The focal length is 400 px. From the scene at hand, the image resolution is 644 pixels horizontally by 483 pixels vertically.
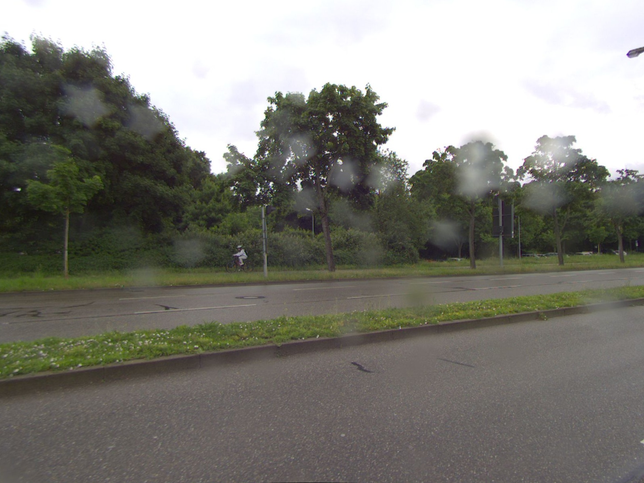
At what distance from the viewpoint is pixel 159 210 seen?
2343cm

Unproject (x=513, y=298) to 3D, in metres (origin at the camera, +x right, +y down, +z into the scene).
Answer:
(4.43, 1.27, 9.28)

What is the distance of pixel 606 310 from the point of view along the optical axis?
922 cm

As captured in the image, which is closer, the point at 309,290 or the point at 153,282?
the point at 309,290

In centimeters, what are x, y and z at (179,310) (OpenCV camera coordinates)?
(-321, 149, 885)

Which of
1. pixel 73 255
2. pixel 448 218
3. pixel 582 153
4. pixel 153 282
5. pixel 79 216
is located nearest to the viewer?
pixel 153 282

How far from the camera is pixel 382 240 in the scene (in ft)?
107

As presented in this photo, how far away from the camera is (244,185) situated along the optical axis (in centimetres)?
1995

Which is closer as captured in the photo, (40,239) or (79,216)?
(40,239)

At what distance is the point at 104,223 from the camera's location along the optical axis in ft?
71.8

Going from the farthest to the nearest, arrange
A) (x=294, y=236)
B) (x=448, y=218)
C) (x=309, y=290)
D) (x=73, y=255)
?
(x=448, y=218) > (x=294, y=236) > (x=73, y=255) > (x=309, y=290)

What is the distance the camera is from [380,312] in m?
6.91

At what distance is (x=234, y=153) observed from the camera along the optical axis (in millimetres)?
20693

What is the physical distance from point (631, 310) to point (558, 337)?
4512 mm

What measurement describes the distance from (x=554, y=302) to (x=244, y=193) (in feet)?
49.0

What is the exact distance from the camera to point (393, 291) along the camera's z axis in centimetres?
1321

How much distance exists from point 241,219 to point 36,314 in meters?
21.7

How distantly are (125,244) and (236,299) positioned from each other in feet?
46.4

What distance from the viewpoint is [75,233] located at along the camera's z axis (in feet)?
69.4

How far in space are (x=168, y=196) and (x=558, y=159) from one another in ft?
105

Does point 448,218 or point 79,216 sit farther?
point 448,218

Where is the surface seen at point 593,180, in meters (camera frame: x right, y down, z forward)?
(22.62, -4.88, 33.68)

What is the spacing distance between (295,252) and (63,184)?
15006mm
